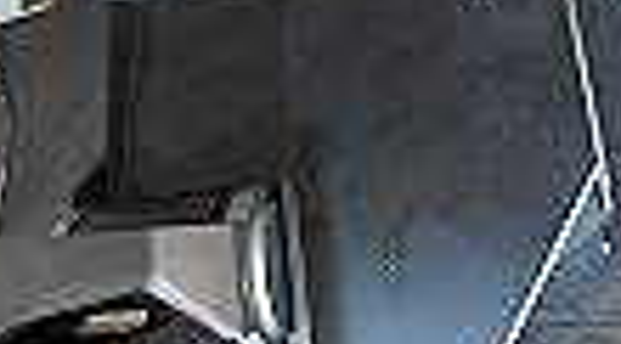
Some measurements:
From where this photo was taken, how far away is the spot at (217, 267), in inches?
11.7 inches.
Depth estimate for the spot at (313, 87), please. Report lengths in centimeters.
43.6 centimeters.
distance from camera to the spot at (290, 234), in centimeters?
37.3 centimeters.
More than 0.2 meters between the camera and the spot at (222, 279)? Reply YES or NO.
YES.
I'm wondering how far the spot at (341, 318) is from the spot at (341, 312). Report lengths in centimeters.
0.4 centimeters.
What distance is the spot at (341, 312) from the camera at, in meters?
0.390 meters.
